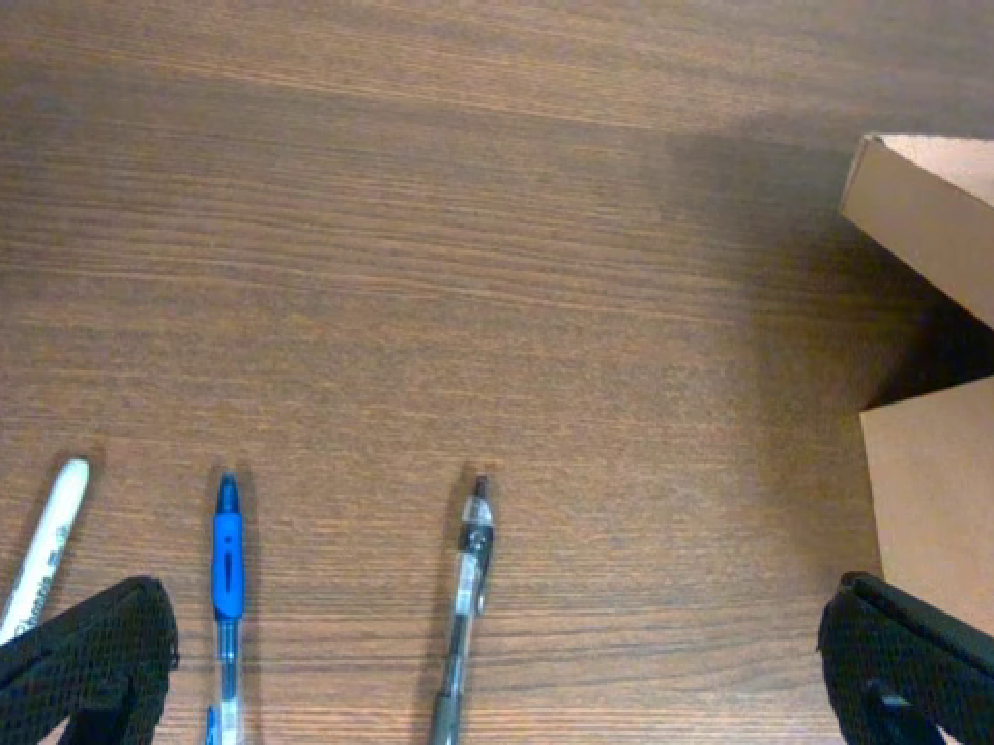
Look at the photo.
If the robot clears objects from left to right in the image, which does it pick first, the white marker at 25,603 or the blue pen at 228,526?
the white marker
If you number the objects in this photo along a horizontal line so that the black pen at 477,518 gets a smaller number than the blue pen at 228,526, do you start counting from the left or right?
right
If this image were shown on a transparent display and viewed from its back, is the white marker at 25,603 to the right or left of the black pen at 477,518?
right
